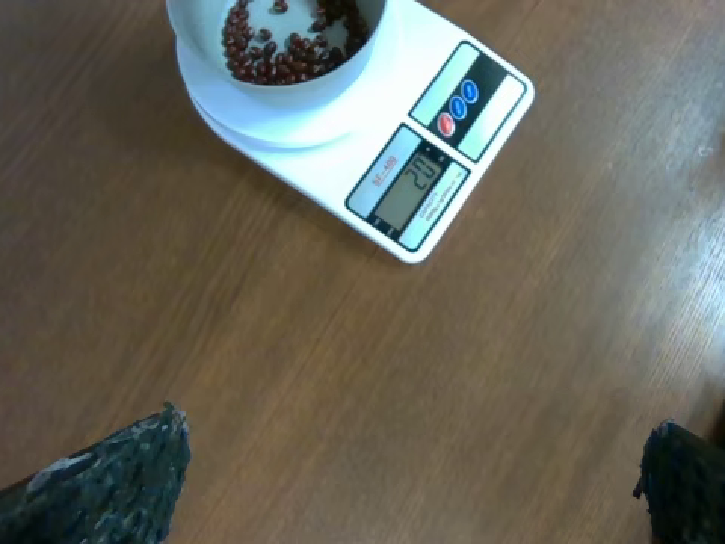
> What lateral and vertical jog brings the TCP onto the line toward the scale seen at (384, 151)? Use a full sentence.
25 millimeters to the left and 3 millimeters up should do it.
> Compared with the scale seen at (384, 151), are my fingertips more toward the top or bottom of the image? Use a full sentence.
The fingertips are closer to the bottom edge than the scale seen at (384, 151).
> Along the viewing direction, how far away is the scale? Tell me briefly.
Maybe 316 millimeters.
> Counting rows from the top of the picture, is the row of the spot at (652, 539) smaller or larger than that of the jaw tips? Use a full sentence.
The row number is larger for the spot at (652, 539).
